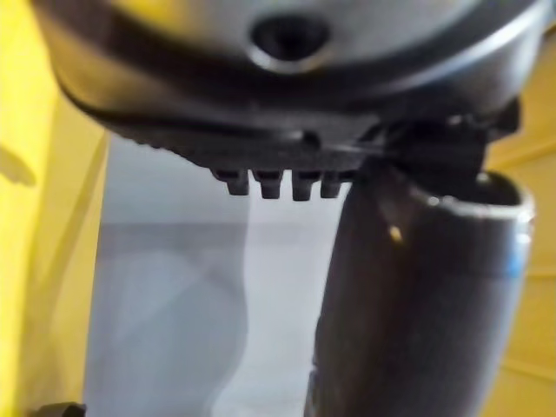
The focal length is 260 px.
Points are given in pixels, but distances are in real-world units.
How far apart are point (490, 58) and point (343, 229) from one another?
0.044m

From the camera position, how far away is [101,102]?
50 mm

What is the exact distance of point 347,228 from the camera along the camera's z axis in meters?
0.067

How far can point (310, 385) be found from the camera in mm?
86

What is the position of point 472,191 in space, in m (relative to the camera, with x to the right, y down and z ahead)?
(0.036, -0.006, 0.051)

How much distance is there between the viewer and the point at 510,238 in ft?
0.151

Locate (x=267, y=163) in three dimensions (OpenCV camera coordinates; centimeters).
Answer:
(-0.6, -1.5, 6.6)

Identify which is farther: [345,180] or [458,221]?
[345,180]

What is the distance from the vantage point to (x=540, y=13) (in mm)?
43

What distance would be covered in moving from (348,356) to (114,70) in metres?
0.080

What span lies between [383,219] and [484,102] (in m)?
0.029

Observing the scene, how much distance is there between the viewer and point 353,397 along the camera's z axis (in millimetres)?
67

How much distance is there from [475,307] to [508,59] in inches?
1.80

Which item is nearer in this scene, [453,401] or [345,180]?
[453,401]

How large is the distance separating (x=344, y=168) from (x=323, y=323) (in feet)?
0.144

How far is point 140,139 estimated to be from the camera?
0.056m

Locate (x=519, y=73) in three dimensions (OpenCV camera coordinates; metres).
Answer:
(0.043, -0.028, 0.048)

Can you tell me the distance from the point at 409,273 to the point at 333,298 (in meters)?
0.024

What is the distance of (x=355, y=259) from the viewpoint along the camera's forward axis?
0.205ft

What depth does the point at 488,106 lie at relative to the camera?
0.051 metres
